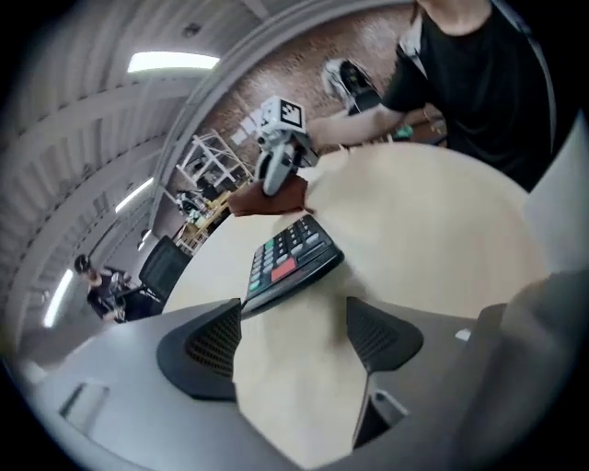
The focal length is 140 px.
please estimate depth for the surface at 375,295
It's 11 centimeters away.
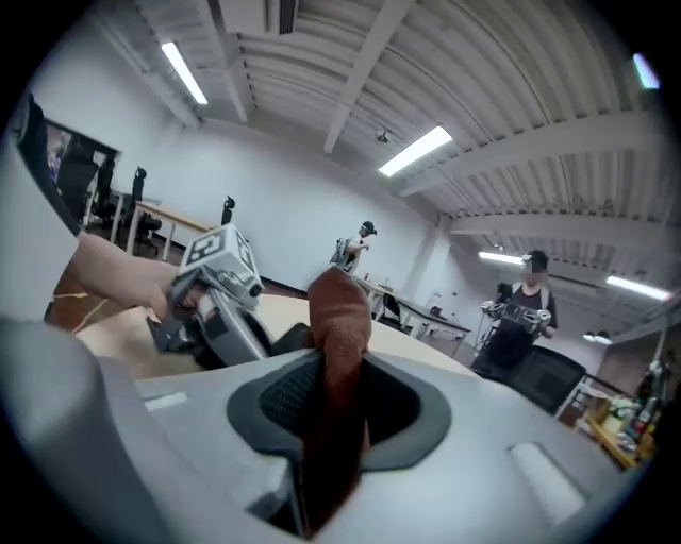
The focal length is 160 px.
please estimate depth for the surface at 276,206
It's 281 centimeters away.
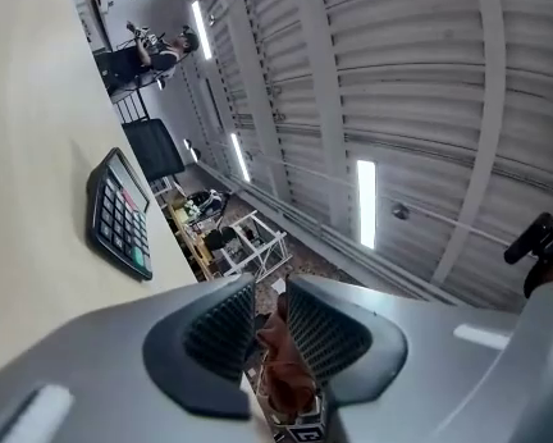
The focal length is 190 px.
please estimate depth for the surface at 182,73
It's 362 centimeters away.
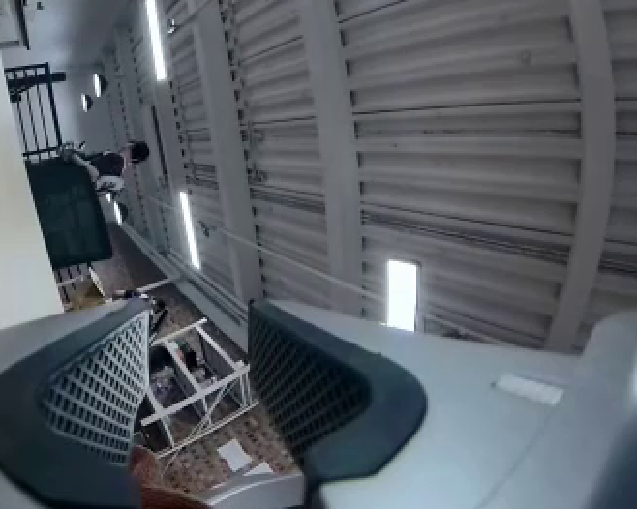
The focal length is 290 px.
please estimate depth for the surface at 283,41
It's 237 centimeters away.
